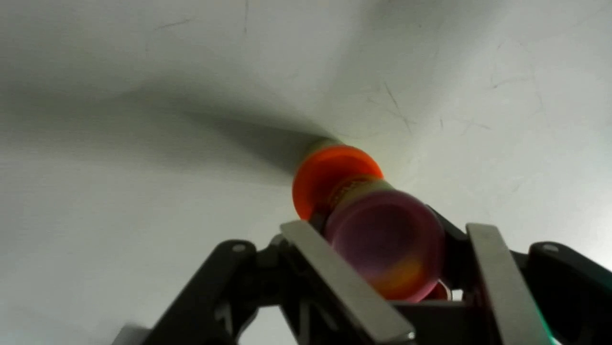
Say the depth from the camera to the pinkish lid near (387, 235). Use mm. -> 129 millimetres or so.
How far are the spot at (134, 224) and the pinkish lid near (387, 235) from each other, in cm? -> Approximately 19.4 centimetres.
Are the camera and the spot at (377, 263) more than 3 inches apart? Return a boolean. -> true
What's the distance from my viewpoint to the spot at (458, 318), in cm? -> I'd estimate 8.1 centimetres.
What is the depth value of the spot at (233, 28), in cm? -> 21.8 centimetres or so.
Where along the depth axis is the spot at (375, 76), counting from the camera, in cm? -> I'd say 22.8 centimetres.
